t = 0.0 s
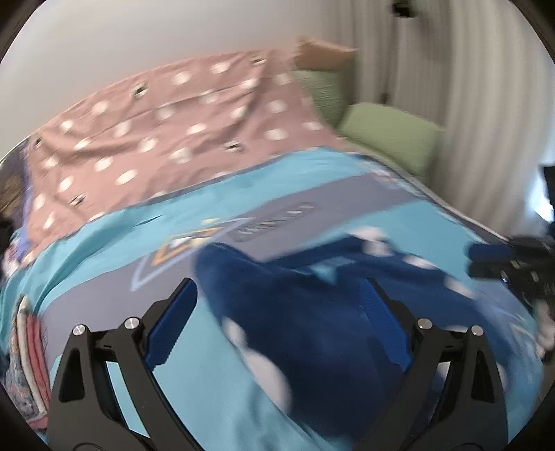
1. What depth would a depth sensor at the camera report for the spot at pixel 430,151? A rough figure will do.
Around 30 in.
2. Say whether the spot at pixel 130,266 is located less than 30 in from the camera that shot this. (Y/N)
Y
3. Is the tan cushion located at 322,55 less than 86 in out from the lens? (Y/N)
Y
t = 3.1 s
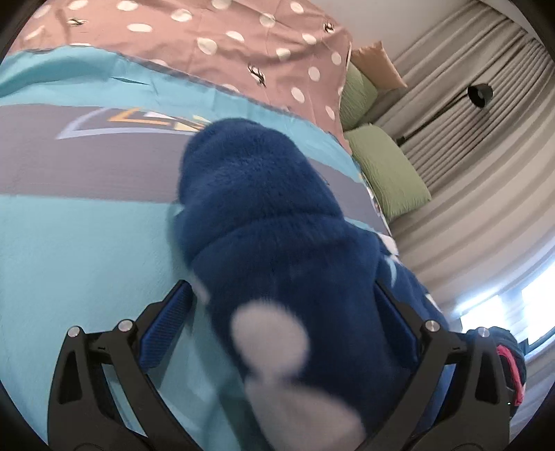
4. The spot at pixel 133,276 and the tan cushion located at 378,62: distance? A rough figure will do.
53 in or so.
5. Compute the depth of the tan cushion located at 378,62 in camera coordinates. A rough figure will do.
34 in from the camera.
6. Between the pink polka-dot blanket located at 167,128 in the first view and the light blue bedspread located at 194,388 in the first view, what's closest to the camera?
The light blue bedspread is the nearer one.
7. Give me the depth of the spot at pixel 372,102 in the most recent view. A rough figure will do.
About 44 in.
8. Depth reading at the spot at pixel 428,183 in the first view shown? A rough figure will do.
I'd say 41 in.
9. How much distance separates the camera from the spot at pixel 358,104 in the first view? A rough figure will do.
That's 42 in.
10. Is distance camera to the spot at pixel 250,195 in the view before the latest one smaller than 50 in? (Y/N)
Y
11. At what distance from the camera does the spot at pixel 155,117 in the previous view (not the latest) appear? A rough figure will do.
It's about 28 in away.
